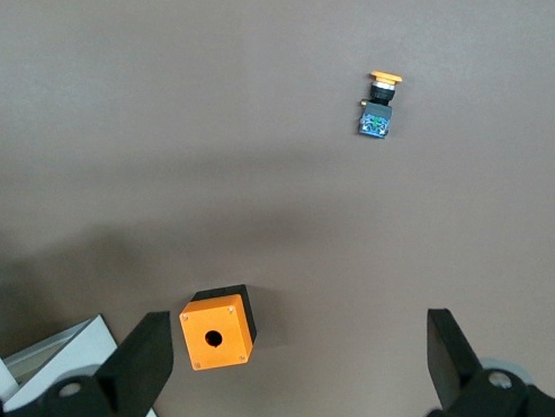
**Would the gripper still be short of the orange box @ (216, 320) after advancing 0.22 m in the direction it points? True or false?**
True.

**Which way is the orange box @ (216, 320) from the gripper, left or right?**
Confirmed: left.

